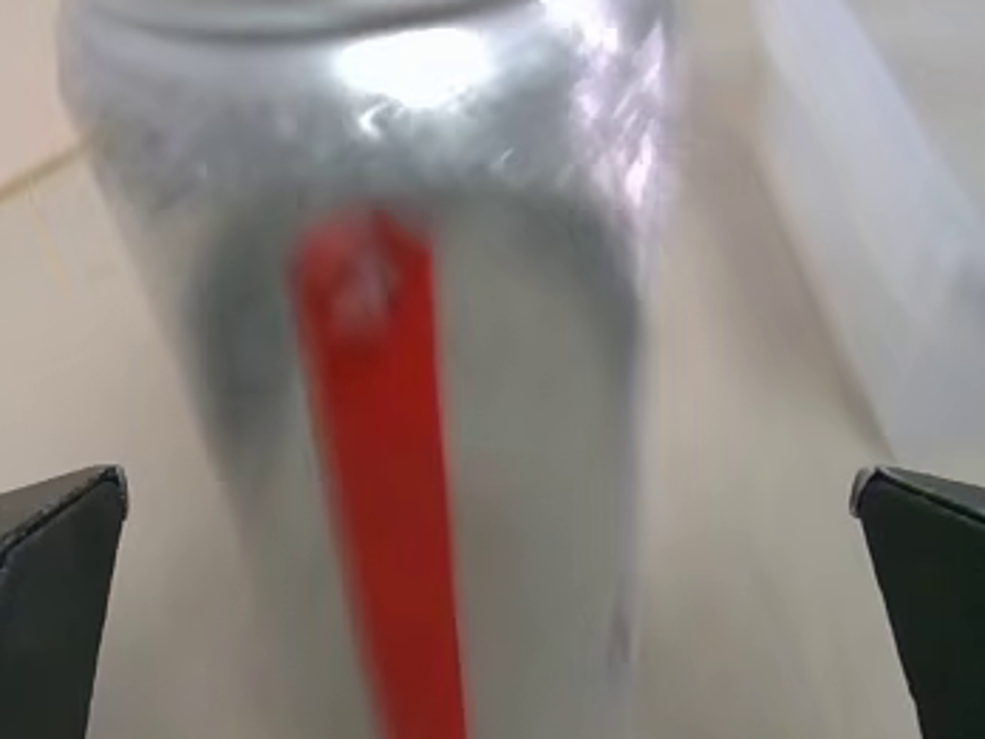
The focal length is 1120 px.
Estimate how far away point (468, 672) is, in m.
0.126
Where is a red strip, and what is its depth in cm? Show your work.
Pixel: (383, 508)
Edges: (332, 516), (447, 506)
Span in the image = √((447 - 332)² + (516 - 506)²) = 115 px
Real span ≈ 1.0 cm
Depth = focal length × real span / span in the image = 1120 × 1.0 / 115 = 9.7 cm
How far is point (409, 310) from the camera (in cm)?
8.4
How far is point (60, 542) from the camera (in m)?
0.084
